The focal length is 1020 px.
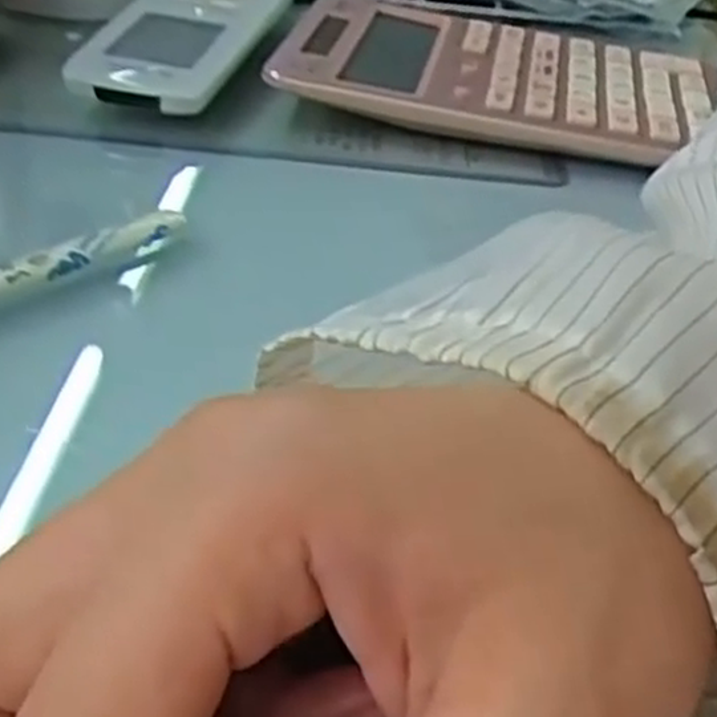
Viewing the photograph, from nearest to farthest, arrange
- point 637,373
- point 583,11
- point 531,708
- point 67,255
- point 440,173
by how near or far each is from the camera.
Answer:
point 531,708 < point 637,373 < point 67,255 < point 440,173 < point 583,11

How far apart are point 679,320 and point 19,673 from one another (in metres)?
0.102

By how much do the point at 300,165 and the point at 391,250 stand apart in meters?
0.058

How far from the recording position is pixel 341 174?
356mm

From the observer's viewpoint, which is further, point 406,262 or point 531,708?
point 406,262

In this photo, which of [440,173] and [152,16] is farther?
[152,16]

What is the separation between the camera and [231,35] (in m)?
0.393

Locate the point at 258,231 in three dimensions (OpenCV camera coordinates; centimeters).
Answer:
(-3.8, -4.8, 38.6)

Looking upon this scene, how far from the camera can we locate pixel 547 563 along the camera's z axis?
0.406 ft

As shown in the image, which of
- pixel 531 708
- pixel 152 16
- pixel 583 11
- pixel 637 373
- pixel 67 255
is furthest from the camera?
pixel 583 11

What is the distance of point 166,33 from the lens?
1.290 ft

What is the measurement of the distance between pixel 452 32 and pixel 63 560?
32.8 cm

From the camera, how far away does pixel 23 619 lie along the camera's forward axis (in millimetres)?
139

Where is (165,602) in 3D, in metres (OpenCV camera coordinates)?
(-0.022, 0.028, 0.120)

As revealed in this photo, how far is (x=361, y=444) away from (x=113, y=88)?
27.0cm

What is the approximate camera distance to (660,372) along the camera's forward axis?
0.138 meters

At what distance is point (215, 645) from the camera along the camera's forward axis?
0.120m

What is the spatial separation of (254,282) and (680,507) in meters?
0.299

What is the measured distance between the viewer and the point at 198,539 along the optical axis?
0.399 feet

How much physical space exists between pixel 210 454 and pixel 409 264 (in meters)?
0.282

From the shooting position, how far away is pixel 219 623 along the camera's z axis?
12.0 cm

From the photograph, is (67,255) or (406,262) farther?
(406,262)

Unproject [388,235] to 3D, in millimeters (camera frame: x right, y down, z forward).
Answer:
(11, -47, 388)
